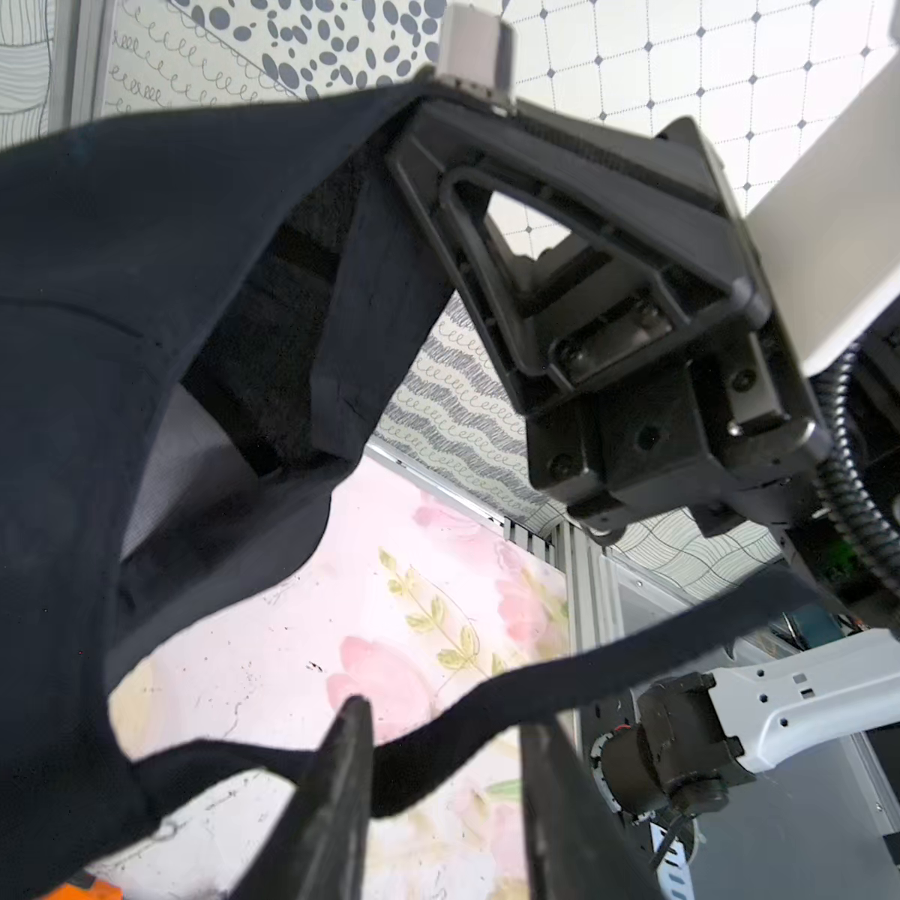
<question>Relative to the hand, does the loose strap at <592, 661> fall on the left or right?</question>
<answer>Right.</answer>
